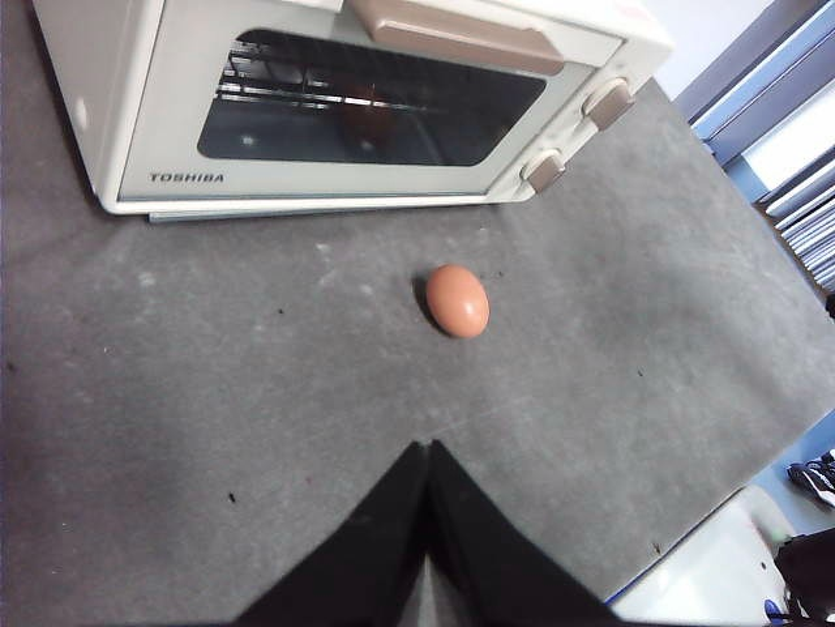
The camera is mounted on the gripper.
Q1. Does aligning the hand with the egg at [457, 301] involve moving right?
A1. Yes

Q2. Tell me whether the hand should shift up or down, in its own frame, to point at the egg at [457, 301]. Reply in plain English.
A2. In the end effector's frame, pointing straight at the egg at [457, 301] requires the gripper to move down.

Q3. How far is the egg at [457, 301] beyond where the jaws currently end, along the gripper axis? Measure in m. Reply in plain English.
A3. The forward distance from the fingertips along the gripper's axis to the egg at [457, 301] is 0.310 m.

